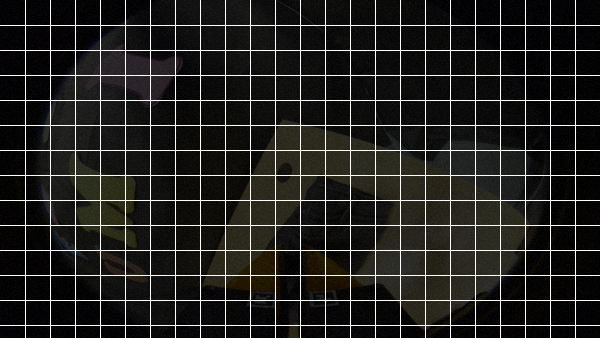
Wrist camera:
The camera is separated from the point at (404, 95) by 61.1 centimeters.
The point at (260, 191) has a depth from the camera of 48.2 centimeters.
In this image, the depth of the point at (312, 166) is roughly 37.1 centimeters.
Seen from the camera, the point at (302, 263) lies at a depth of 9.7 centimeters.
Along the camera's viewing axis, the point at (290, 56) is 42.9 centimeters out.
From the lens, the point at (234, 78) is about 40.0 centimeters away.
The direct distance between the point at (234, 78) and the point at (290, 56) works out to 19.1 centimeters.
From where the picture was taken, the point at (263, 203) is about 45.4 centimeters away.
